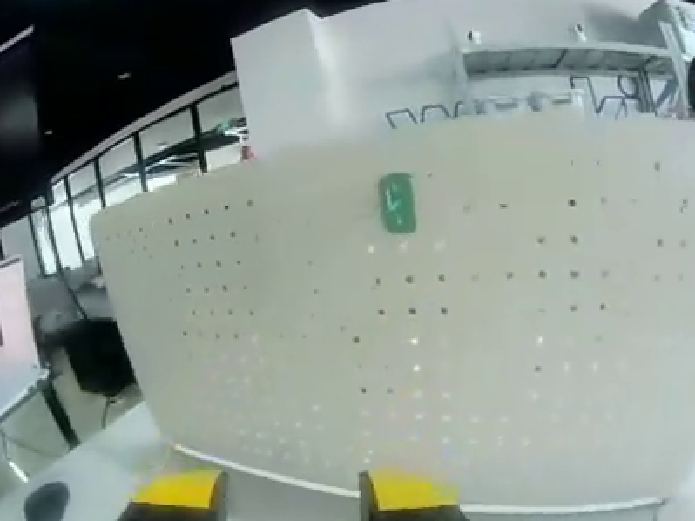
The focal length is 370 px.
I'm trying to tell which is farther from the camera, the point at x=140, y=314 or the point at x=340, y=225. The point at x=140, y=314
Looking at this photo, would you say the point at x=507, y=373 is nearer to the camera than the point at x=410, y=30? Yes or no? Yes
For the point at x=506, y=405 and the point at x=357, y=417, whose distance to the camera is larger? The point at x=357, y=417
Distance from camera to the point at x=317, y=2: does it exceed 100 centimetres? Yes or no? Yes
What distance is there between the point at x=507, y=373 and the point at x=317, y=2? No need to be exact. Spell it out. Three hundred centimetres
